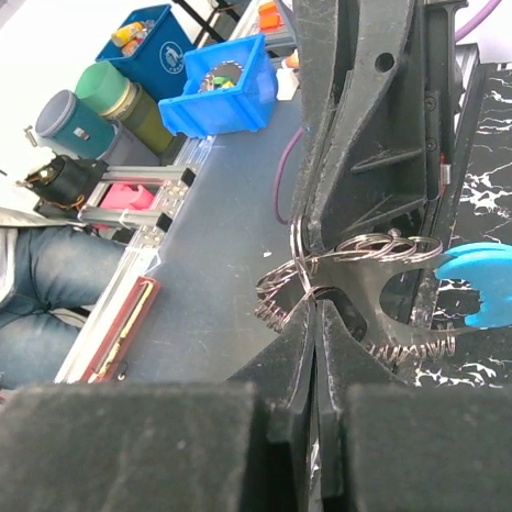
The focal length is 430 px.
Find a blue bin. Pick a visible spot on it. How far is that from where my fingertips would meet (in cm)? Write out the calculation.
Where the fingertips would meet: pixel (317, 310), depth ≈ 14.9 cm
Blue bin: pixel (241, 108), depth ≈ 81.8 cm
Forward = object depth − fingertip depth = 81.8 − 14.9 = 66.9 cm
Right of the fingertips ≈ -15.1 cm
Down from the fingertips ≈ -29.5 cm
Straight-line distance = √(forward² + right² + down²) = √(66.9² + (-15.1)² + (-29.5)²) = 74.7 cm
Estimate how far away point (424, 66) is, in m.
0.19
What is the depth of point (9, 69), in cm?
196.6
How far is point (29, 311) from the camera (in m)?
0.90
